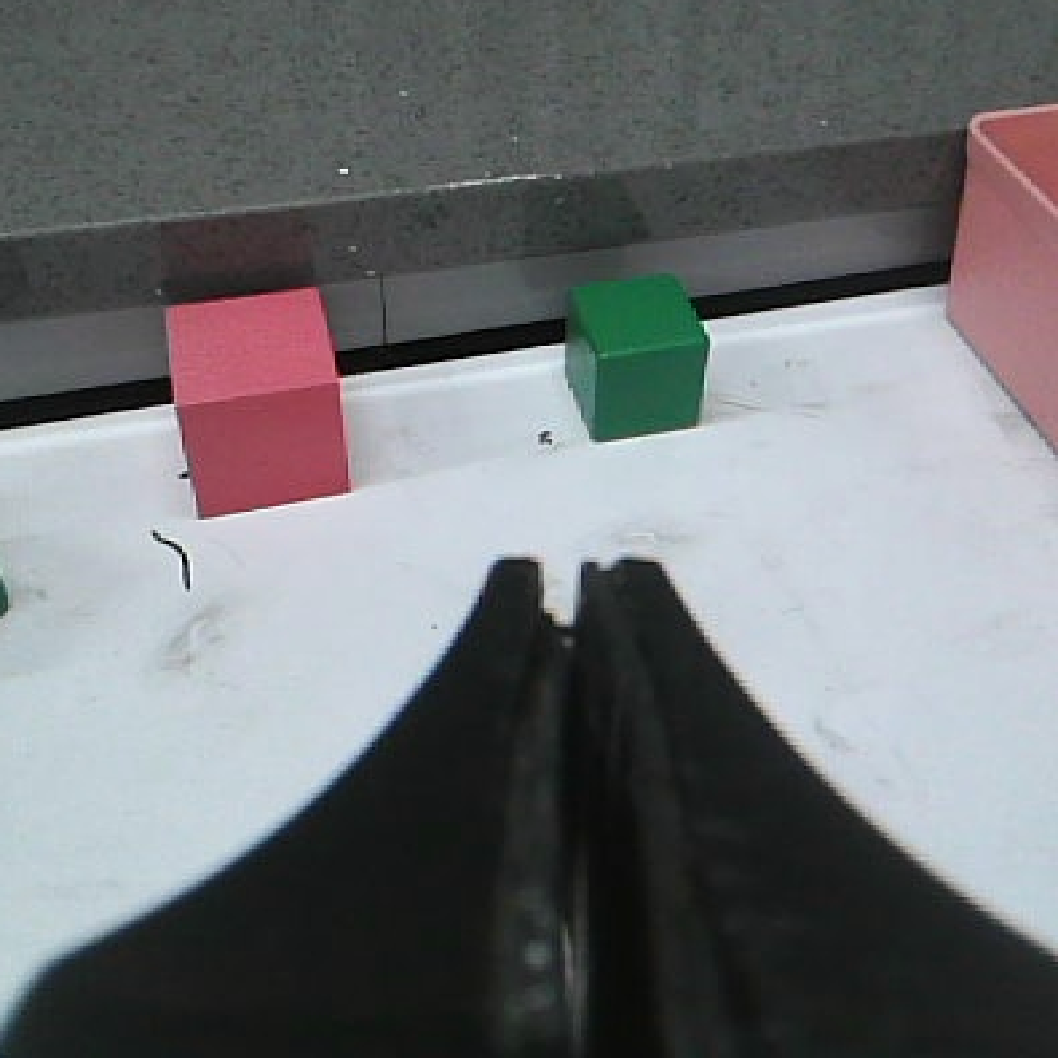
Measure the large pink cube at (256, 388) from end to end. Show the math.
Physical size ≈ 8.1 cm
Edge pixels: (241, 298), (275, 501)
Apparent size = sqrt((275 - 241)^2 + (501 - 298)^2) = 206 px
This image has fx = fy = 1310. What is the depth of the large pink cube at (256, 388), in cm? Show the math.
Depth = focal length * physical size / apparent size = 1310 * 8.1 / 206 = 51.5 cm
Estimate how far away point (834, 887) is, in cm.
6.9
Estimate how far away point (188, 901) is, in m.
0.065
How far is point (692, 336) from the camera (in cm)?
53.3
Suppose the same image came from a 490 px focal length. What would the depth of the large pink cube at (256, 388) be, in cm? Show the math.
Depth = focal length * physical size / apparent size = 490 * 8.1 / 206 = 19.3 cm
